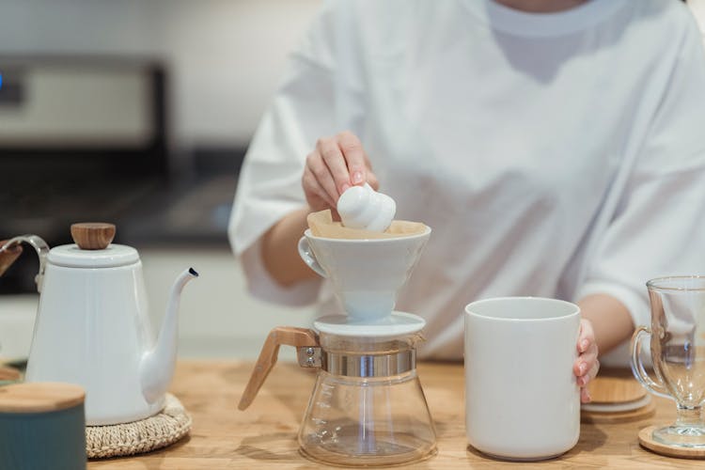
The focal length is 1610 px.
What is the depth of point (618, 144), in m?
1.68
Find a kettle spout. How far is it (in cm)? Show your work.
Location: (164, 346)
Opposite edges: (148, 402), (187, 269)
Size in pixels = √((187 − 148)² + (402 − 269)²) = 139 px
Actual size ≈ 11.6 cm
Distance from the camera = focal length × actual size ÷ size in pixels = 1610 × 11.6 ÷ 139 = 134.4 cm
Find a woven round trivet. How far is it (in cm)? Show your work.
Location: (139, 432)
Opposite edges: (86, 449), (190, 417)
Size in pixels = √((190 − 86)² + (449 − 417)²) = 109 px
Actual size ≈ 9.2 cm
Distance from the camera = focal length × actual size ÷ size in pixels = 1610 × 9.2 ÷ 109 = 135.9 cm
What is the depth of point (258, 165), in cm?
173.6
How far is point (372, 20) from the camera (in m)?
1.74
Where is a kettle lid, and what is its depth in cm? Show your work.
Location: (92, 248)
Opposite edges: (52, 248), (136, 250)
Size in pixels = √((136 − 52)² + (250 − 248)²) = 84 px
Actual size ≈ 7.1 cm
Distance from the camera = focal length × actual size ÷ size in pixels = 1610 × 7.1 ÷ 84 = 136.1 cm
